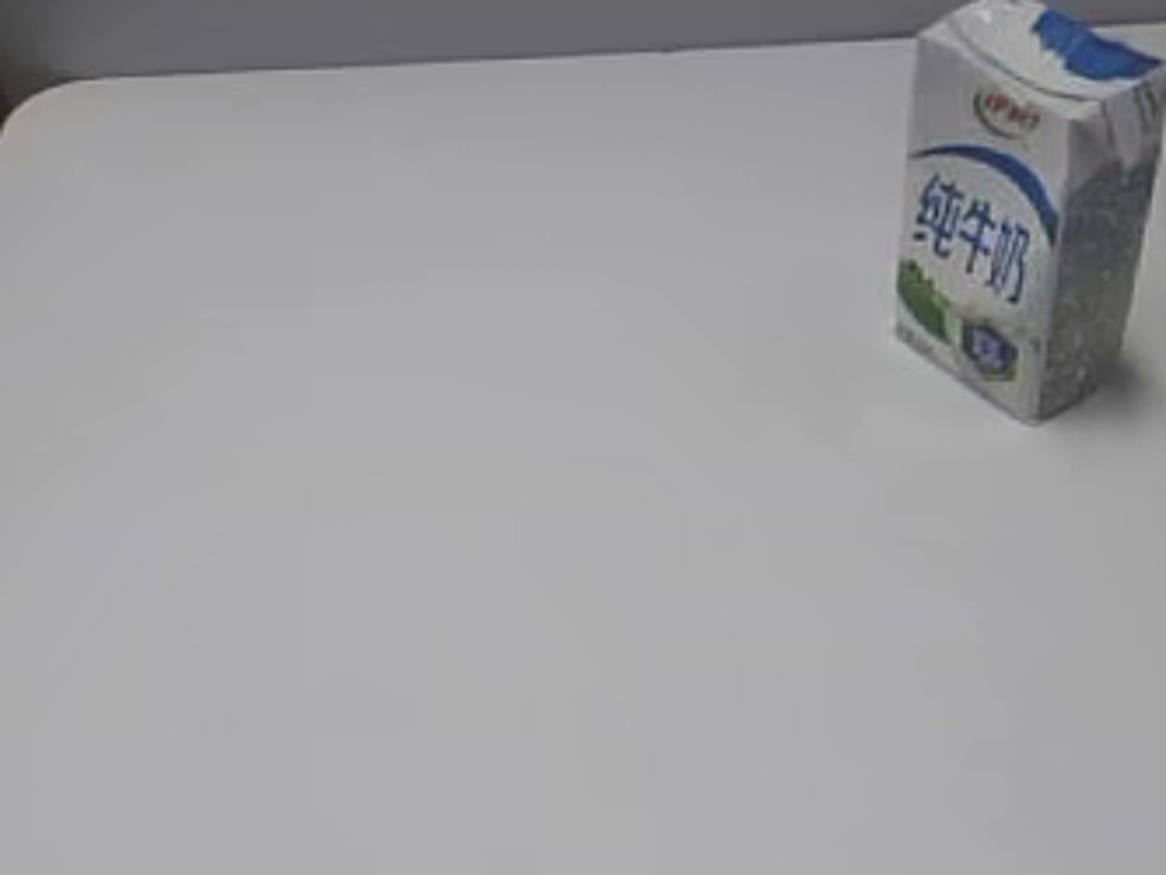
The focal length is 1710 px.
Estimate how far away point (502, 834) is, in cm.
42.7
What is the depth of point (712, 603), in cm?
47.6
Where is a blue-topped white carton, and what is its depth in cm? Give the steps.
Location: (1038, 124)
Edge pixels: (998, 404), (1050, 12)
Size in the image = √((1050 − 998)² + (404 − 12)²) = 395 px
Physical size ≈ 11.1 cm
Depth = focal length × physical size / size in the image = 1710 × 11.1 / 395 = 48.1 cm
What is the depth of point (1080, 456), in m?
0.51
